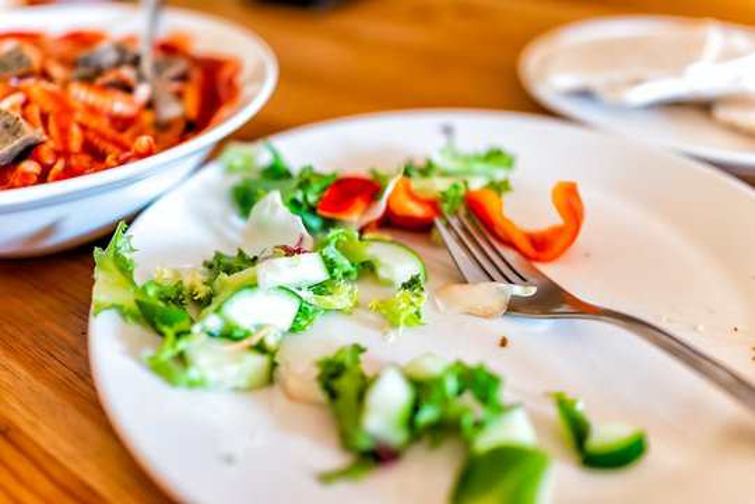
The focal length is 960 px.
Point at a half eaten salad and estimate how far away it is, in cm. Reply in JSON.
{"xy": [306, 258], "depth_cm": 32.2}
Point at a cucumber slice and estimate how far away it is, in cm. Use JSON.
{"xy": [252, 312], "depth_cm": 30.6}
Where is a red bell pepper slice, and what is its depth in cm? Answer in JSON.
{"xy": [533, 238], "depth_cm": 36.9}
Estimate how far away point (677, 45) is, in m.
0.480
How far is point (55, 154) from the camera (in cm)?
35.6
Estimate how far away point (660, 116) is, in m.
0.472
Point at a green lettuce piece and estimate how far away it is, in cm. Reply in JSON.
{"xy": [290, 191], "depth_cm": 37.5}
